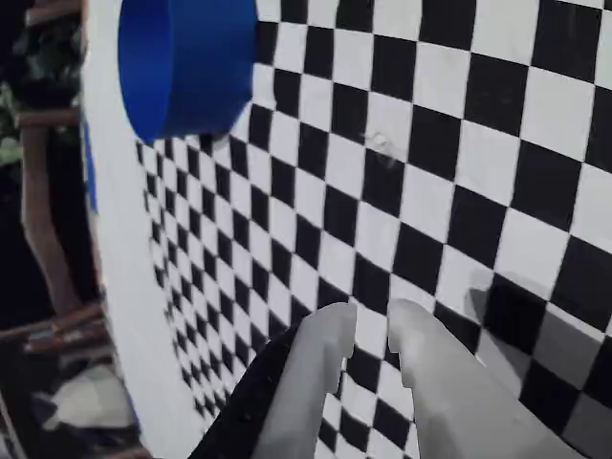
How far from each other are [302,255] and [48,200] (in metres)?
0.68

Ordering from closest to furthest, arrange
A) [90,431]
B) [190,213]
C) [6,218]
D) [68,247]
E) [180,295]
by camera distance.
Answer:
[190,213], [180,295], [68,247], [6,218], [90,431]

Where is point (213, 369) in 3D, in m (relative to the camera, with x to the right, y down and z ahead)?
(-0.093, 0.103, 0.355)

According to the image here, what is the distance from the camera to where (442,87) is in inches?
5.90

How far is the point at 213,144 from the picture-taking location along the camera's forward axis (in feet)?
0.91

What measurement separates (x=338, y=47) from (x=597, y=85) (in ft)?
0.33

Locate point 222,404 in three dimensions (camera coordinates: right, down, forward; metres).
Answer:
(-0.090, 0.133, 0.362)

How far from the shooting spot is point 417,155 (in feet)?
0.54

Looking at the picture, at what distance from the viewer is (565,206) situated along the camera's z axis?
0.13m

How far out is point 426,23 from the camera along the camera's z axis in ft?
0.49

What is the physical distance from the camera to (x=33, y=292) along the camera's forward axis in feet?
3.36

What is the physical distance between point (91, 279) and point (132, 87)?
642 millimetres

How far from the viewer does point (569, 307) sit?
130 mm

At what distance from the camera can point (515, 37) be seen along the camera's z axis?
0.13 metres

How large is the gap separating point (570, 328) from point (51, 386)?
146.7cm

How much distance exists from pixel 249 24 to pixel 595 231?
0.17m

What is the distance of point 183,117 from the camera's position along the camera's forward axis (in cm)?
22.3

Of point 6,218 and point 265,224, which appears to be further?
point 6,218

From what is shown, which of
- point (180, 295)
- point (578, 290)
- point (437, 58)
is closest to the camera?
point (578, 290)

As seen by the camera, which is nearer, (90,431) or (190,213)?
(190,213)

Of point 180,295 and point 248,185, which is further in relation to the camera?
point 180,295

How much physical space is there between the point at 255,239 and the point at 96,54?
33.4cm

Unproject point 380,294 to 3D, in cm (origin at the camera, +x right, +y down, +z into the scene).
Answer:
(1.3, 2.5, 19.2)
